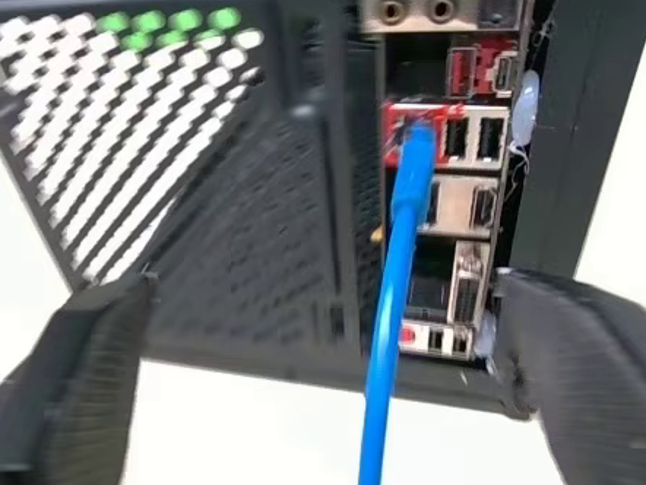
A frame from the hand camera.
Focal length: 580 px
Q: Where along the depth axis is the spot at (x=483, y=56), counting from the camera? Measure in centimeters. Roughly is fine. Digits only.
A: 15
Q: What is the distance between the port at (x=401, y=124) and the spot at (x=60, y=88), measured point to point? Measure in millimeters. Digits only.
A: 103
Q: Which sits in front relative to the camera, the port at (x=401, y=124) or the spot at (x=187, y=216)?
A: port at (x=401, y=124)
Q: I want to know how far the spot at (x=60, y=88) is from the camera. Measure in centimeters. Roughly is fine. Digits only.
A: 17
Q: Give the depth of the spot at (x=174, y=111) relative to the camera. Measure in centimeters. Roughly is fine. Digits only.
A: 17
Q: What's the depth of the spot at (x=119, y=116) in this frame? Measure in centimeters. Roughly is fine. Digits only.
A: 17
